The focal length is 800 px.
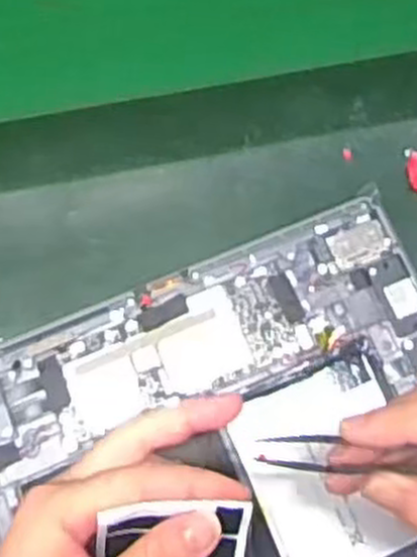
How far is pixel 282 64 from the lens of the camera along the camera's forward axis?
0.448m

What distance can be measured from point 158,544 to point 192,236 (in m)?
0.171

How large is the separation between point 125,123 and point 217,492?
21.1 cm

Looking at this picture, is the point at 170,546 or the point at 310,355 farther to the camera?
the point at 310,355

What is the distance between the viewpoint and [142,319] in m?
0.390

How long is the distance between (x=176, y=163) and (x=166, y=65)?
61 millimetres

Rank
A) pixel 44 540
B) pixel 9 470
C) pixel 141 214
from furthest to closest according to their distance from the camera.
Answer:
pixel 141 214 → pixel 9 470 → pixel 44 540

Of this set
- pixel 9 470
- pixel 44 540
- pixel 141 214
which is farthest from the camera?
pixel 141 214

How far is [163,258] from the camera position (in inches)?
16.63

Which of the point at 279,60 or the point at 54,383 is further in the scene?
the point at 279,60

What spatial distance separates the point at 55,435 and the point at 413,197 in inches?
8.75

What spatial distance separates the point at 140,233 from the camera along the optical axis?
16.65 inches

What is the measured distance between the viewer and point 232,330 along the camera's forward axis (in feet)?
1.283

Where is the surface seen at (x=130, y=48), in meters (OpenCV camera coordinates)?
(-0.044, -0.130, 0.442)

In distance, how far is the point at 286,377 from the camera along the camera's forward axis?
1.279 feet

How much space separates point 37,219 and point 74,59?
95mm

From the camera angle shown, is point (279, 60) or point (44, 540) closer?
point (44, 540)

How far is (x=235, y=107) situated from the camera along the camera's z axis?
1.438ft

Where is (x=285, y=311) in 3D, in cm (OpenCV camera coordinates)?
(3.7, 1.6, 39.4)

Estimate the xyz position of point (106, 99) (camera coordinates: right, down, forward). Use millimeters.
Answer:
(-57, -99, 434)

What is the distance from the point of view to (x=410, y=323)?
39.5 cm

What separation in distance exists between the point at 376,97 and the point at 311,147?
0.158 feet

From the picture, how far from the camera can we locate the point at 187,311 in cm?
39.2
